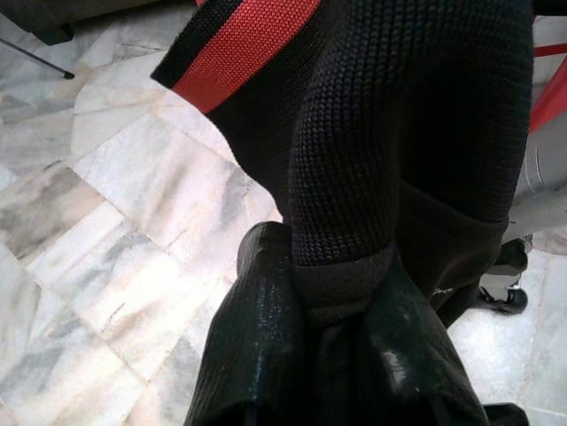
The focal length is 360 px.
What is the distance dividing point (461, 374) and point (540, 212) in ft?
1.040

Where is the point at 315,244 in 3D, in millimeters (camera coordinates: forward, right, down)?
(62, 5, 6)

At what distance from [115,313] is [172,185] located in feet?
1.281

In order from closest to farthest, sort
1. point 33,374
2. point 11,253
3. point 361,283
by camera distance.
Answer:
point 361,283 < point 33,374 < point 11,253

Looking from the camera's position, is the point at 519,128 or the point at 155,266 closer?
the point at 519,128

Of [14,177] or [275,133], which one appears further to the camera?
[14,177]

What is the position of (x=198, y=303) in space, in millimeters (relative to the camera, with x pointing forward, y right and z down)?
(912, -225, 234)

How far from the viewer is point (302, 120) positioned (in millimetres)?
62

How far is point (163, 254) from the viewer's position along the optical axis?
3.259ft

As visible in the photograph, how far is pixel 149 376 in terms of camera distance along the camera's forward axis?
0.864 metres

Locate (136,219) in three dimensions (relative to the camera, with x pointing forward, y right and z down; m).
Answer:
(1.060, -0.446, 0.022)

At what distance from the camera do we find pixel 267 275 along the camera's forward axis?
6.5cm

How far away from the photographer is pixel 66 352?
3.070 ft

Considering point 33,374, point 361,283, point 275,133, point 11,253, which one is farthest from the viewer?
point 11,253

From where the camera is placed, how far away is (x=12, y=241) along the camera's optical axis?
1126mm

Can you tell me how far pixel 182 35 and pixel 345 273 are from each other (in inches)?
2.86

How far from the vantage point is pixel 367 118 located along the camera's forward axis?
0.057m

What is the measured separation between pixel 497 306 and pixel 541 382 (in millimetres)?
155

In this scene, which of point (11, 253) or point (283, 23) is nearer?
point (283, 23)

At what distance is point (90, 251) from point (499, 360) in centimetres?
107.6

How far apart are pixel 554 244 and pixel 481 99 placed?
928 mm

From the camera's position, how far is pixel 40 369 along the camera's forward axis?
93.3 cm

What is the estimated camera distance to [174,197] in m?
1.065
